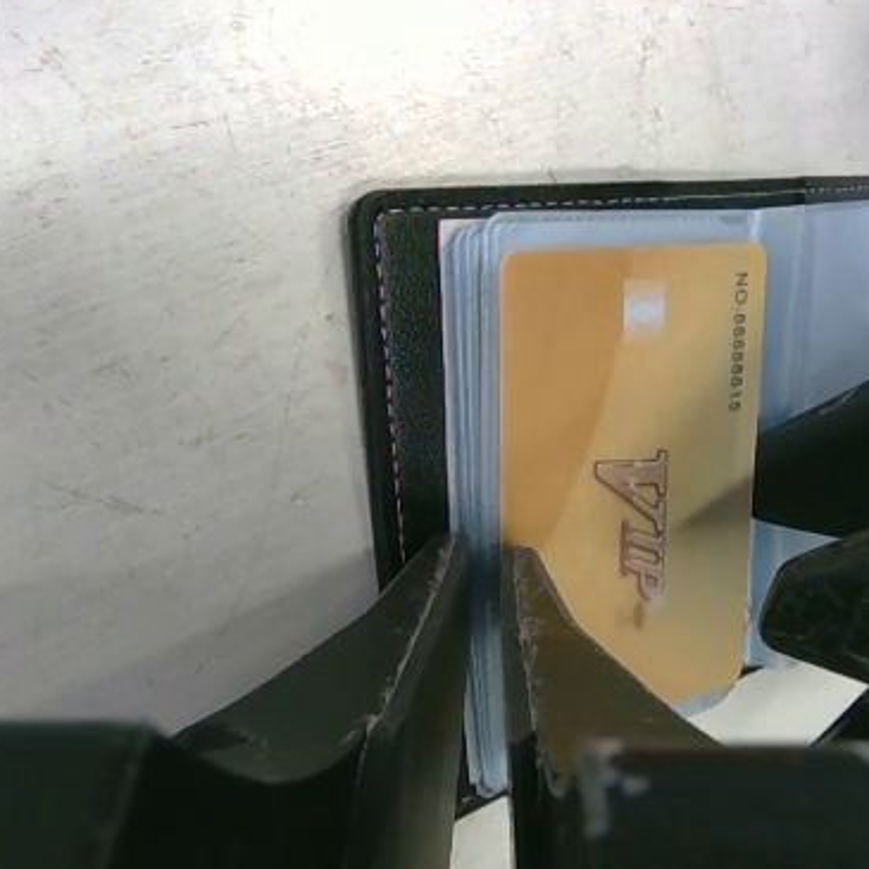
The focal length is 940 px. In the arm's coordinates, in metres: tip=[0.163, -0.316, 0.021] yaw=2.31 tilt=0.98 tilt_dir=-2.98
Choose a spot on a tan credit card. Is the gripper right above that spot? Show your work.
Tan credit card: at (632, 344)
Spot straight below the gripper: (453, 554)
Offset right in the picture ≈ 0.027 m
Offset up in the picture ≈ 0.035 m
Picture right, in the arm's axes = (cos(yaw), sin(yaw)) = (cos(2.31), sin(2.31)) = (-0.674, 0.739)
Picture up, in the arm's axes = (-sin(yaw), cos(yaw)) = (-0.739, -0.674)
Move = offset right × picture right + offset up × picture up = 0.027 × (-0.674, 0.739) + 0.035 × (-0.739, -0.674) = (-0.044, -0.004) m
New position = tip + move = (0.163, -0.316) + (-0.044, -0.004) = (0.119, -0.320) m
Length of the move = √((-0.044)² + (-0.004)²) = 0.044 m
Lined up (within 0.02 m)? 0.044 ≥ 0.02, so no
